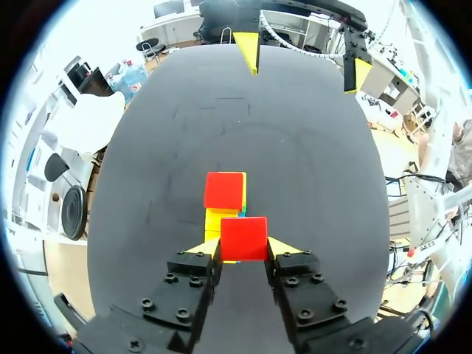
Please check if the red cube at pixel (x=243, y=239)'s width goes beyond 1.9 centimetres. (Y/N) Y
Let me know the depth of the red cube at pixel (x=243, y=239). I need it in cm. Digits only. 9.8
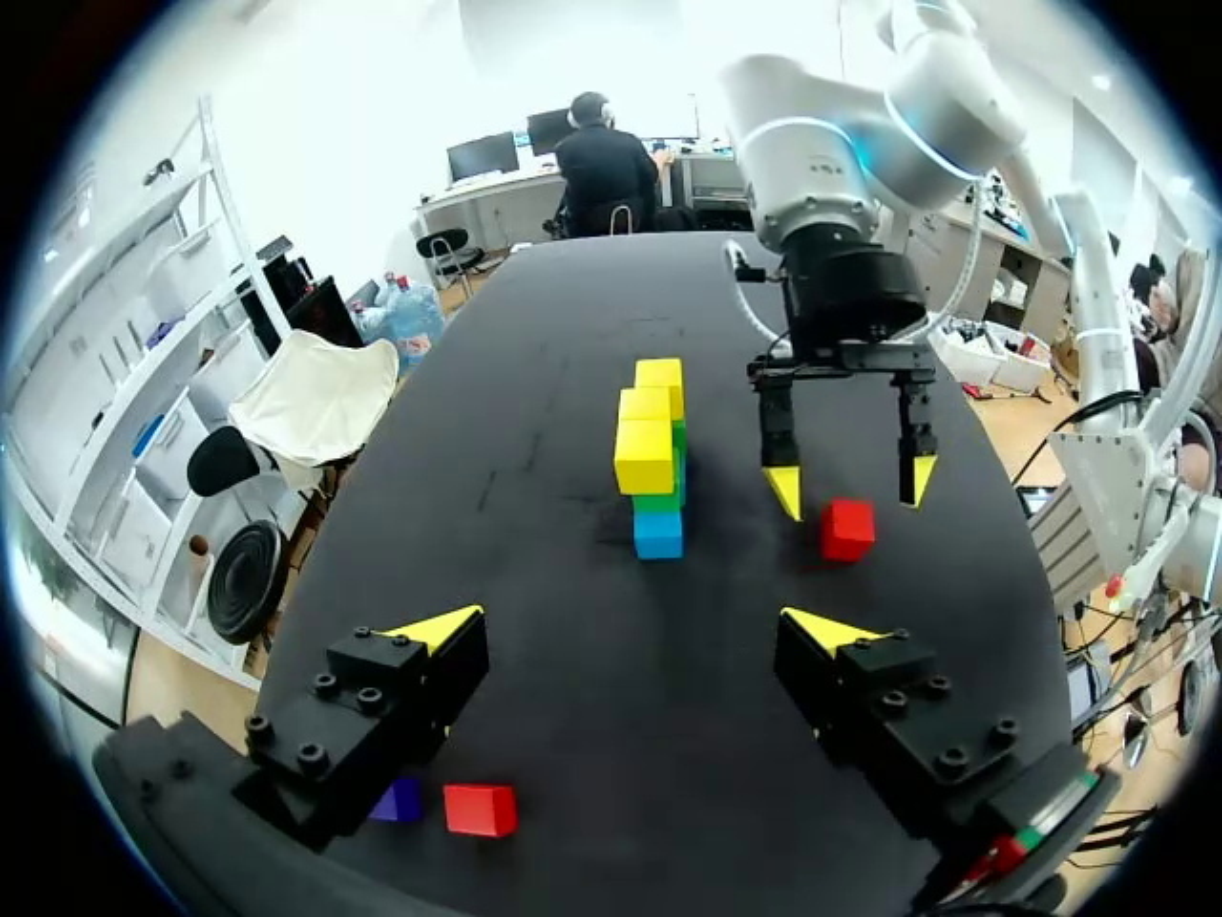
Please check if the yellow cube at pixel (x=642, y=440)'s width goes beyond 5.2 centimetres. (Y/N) N
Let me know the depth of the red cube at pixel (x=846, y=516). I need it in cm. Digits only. 23.9
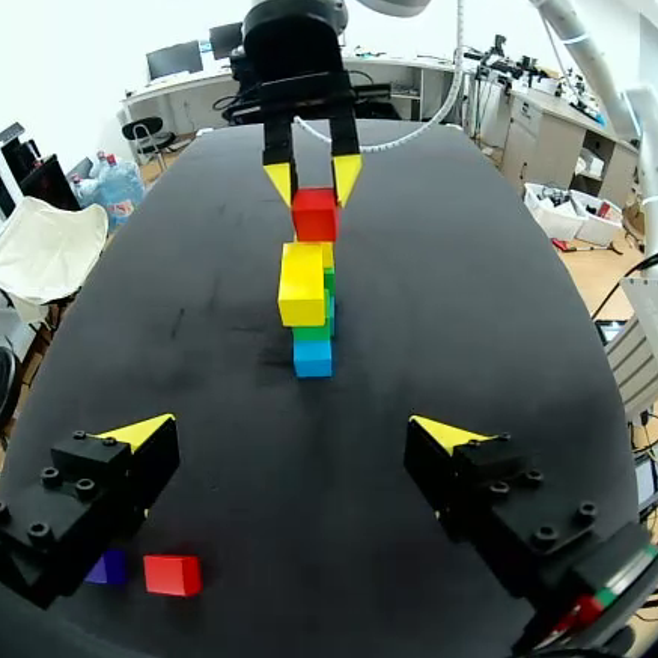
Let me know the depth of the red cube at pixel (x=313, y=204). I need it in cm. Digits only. 21.7
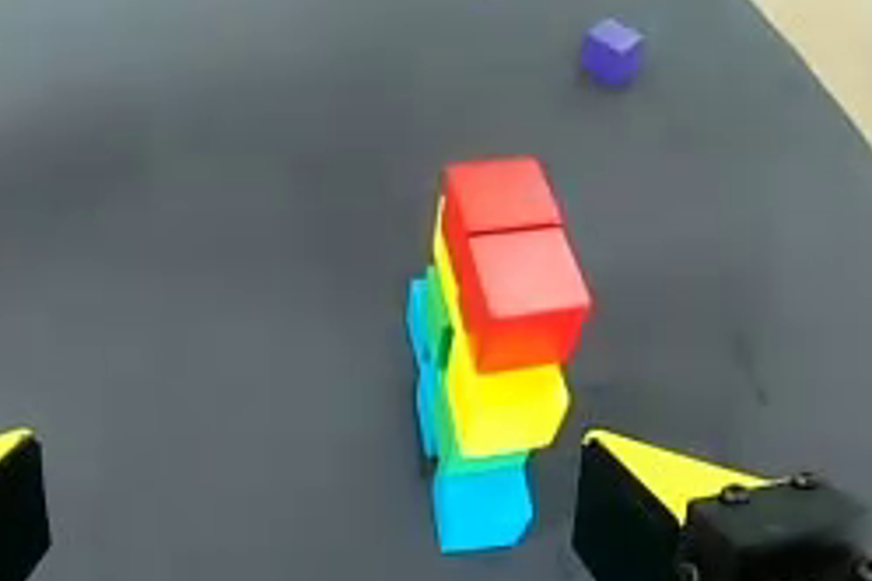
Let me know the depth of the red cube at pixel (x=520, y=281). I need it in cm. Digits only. 20.3
